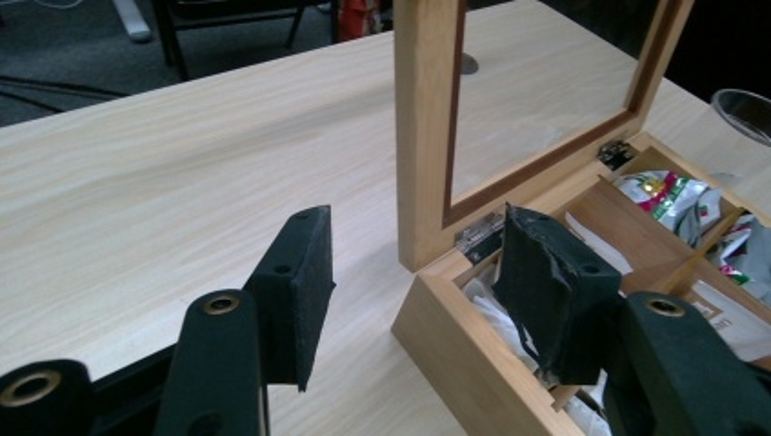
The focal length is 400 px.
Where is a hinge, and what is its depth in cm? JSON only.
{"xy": [477, 240], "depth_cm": 20.7}
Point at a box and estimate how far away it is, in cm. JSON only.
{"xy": [550, 177], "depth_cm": 23.7}
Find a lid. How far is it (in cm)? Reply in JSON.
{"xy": [510, 122], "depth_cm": 20.1}
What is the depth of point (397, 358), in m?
0.238
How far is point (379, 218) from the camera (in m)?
0.298
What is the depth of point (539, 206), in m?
0.230
